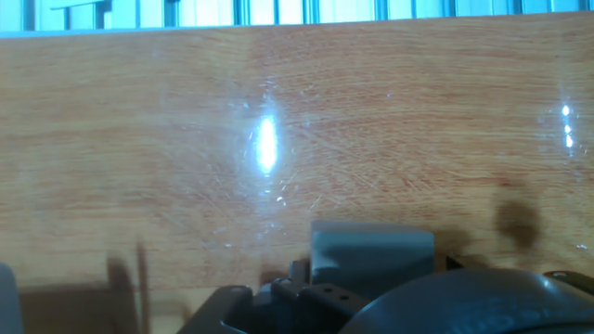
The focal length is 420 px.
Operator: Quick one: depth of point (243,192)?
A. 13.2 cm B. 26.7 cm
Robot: B.
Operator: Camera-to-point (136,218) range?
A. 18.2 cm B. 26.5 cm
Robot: B.
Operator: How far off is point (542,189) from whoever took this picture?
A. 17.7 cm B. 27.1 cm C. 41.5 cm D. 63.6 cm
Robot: B.
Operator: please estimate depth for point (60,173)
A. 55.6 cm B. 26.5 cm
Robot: B.
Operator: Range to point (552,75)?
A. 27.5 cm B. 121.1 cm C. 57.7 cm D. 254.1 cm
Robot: A.
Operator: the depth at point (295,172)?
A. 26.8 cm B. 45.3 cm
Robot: A.
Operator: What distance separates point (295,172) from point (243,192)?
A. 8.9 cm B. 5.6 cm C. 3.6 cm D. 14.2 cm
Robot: C.
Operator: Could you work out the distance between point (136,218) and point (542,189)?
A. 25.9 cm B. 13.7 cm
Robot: A.
